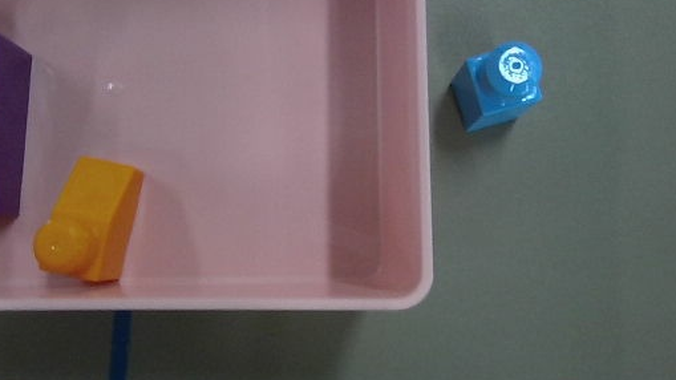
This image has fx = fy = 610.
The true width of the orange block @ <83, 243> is 4.2 cm.
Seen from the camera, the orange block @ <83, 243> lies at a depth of 29.5 cm.
